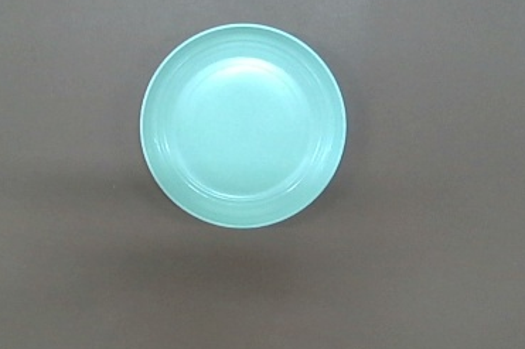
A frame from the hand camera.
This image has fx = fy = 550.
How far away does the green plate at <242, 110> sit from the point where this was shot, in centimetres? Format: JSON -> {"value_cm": 54.3}
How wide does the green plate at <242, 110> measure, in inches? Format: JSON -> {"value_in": 7.7}
